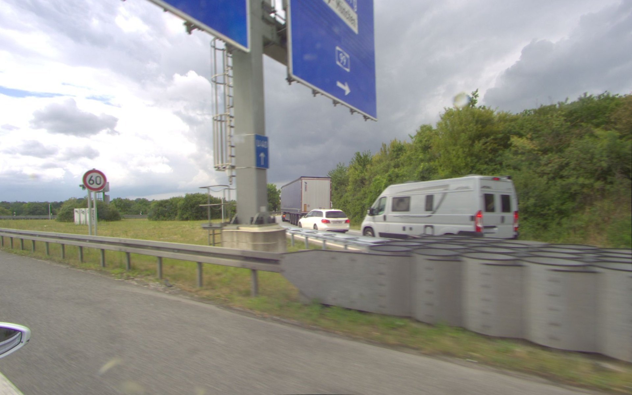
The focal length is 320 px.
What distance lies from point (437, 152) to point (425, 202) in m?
13.9

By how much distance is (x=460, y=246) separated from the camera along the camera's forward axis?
188 inches

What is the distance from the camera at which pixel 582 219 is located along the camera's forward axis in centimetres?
1476

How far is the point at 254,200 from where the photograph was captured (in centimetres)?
892

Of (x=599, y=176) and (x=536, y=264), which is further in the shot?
(x=599, y=176)

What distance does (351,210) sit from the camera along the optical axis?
116ft

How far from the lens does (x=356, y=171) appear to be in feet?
132

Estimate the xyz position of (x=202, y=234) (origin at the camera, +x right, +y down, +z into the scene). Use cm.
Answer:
(-677, 177, 1928)

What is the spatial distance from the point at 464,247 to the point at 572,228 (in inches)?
544

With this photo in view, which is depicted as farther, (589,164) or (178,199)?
(178,199)

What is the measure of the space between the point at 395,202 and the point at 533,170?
31.6 feet

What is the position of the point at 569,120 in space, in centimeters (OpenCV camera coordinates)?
(1499, -471, 1913)

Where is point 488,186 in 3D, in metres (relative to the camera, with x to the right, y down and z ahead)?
(5.11, -0.48, 9.57)

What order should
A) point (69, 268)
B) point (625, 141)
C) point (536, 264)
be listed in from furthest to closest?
point (625, 141) → point (69, 268) → point (536, 264)

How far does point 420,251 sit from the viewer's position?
14.2 feet

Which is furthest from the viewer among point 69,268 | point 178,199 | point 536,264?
point 178,199

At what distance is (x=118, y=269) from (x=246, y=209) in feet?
11.0

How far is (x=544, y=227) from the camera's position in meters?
16.2

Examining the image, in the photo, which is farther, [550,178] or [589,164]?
[550,178]

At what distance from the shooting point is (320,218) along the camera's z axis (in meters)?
18.4

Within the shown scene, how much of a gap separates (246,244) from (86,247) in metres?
5.59

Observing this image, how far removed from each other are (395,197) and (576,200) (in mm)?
11331

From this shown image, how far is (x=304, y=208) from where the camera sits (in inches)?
1037
